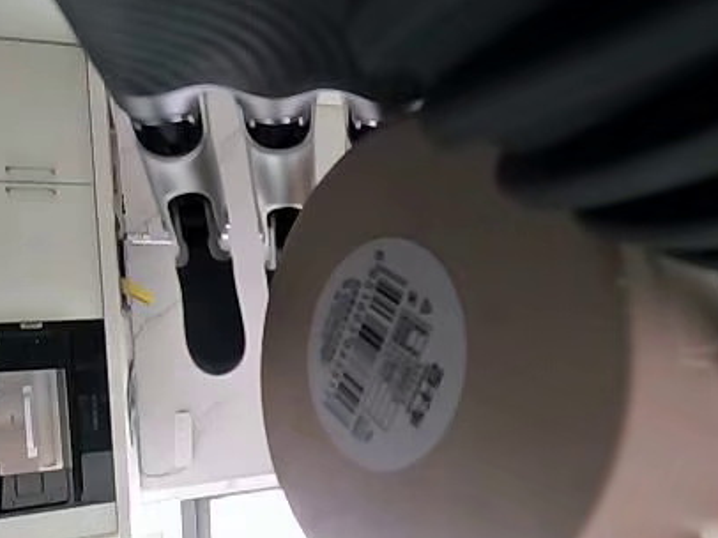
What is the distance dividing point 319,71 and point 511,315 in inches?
1.64

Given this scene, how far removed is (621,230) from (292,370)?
6.9 cm

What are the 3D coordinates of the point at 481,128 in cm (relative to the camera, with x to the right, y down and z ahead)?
(1.4, -1.6, 6.6)

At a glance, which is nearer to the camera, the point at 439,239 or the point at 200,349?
the point at 439,239

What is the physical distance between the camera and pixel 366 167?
99mm

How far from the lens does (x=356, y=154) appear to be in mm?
101

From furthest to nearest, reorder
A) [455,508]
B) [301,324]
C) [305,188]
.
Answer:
[305,188] > [301,324] > [455,508]

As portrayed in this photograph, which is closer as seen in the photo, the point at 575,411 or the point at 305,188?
the point at 575,411

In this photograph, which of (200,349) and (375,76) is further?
(200,349)

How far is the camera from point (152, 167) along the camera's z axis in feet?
0.430

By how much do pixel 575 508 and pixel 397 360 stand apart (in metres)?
0.036

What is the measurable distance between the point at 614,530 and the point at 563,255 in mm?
37

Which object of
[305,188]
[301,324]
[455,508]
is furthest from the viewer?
[305,188]

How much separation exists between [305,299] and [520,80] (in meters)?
0.063

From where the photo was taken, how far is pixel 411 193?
0.091m

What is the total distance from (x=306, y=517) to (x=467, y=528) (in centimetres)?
4.1

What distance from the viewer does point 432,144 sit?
0.087 m

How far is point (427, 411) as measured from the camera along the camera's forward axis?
0.086 meters

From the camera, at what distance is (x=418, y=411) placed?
0.088m

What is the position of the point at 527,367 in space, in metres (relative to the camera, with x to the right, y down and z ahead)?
(0.023, 0.013, 0.075)

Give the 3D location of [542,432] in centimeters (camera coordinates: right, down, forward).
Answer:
(2.4, 2.2, 7.2)

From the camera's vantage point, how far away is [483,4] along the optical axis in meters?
0.056

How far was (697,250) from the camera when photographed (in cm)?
6.3
